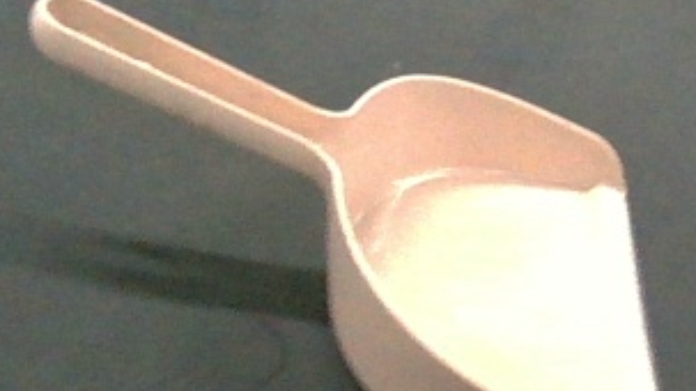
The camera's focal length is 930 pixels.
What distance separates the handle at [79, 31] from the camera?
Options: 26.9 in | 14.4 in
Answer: 14.4 in
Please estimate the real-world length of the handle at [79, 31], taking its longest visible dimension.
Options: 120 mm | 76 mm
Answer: 120 mm
